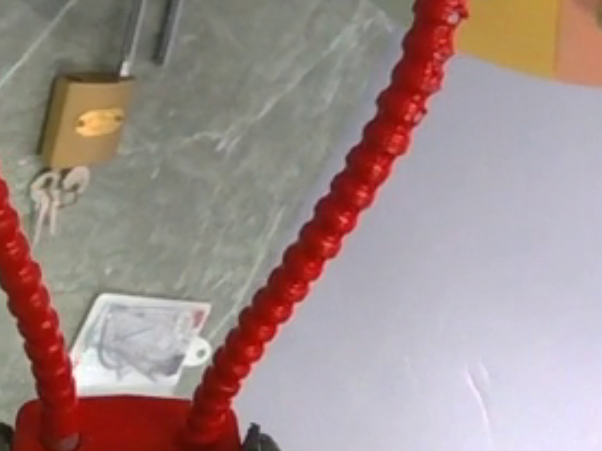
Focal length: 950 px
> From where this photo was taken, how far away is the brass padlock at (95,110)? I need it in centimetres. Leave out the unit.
48.2
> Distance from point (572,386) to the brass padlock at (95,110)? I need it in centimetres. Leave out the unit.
49.5
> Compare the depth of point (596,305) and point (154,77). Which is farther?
point (596,305)
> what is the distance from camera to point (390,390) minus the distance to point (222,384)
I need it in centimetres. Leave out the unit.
71.7
